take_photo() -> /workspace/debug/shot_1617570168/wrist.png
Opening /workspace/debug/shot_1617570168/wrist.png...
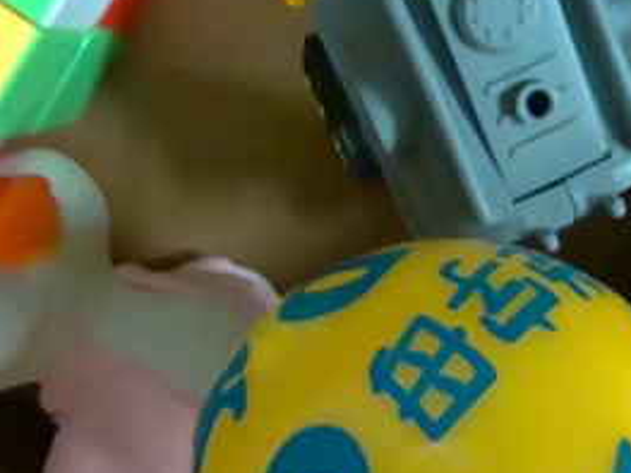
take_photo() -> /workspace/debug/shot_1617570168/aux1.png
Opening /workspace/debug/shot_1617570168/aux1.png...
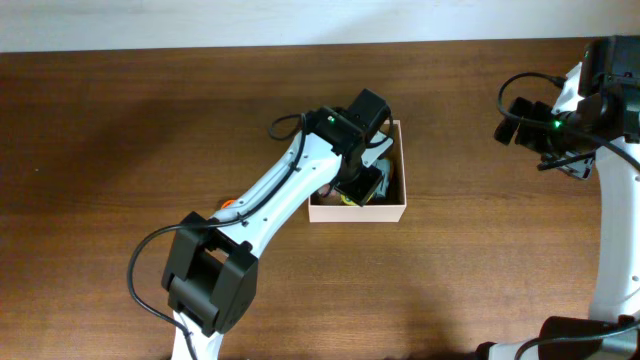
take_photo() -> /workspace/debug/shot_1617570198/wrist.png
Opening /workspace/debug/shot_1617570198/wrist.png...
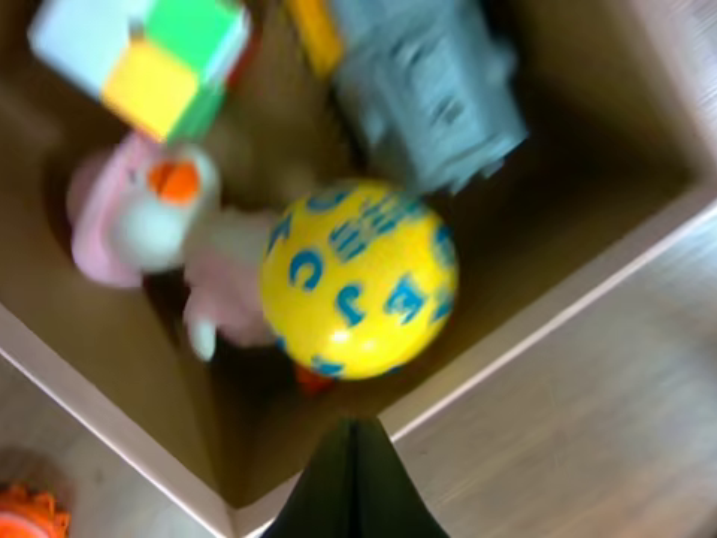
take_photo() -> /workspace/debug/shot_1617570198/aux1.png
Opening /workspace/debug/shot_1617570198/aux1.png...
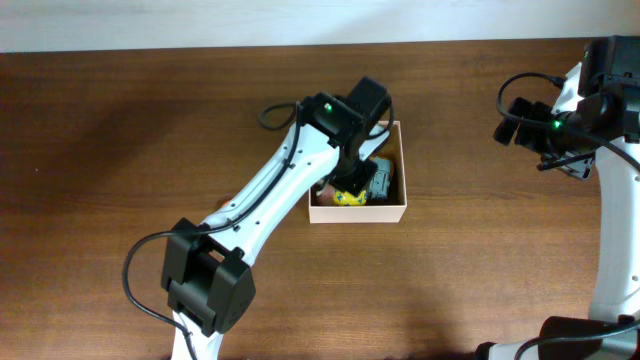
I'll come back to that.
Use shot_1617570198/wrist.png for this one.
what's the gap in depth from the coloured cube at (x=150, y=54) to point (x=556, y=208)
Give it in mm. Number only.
35
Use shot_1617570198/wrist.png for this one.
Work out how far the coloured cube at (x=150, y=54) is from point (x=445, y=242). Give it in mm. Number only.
113
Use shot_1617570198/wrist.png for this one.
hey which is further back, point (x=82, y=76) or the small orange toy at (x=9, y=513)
small orange toy at (x=9, y=513)
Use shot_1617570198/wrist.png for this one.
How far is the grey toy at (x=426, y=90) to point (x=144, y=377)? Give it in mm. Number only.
134
